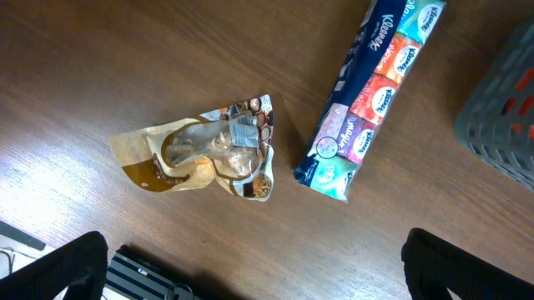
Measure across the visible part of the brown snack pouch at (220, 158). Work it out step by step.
Actual size ~ 17.7 cm
Edges: (134, 182), (270, 146)
Size in the image = sqrt((270 - 134)**2 + (182 - 146)**2) = 141 px
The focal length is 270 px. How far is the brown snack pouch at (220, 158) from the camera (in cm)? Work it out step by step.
Depth = focal length * actual size / size in the image = 270 * 17.7 / 141 = 33.9 cm
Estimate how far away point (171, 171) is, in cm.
34.6
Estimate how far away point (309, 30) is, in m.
0.368
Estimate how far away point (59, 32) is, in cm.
37.2
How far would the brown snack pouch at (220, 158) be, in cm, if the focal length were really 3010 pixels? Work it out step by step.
Depth = focal length * actual size / size in the image = 3010 * 17.7 / 141 = 377.9 cm
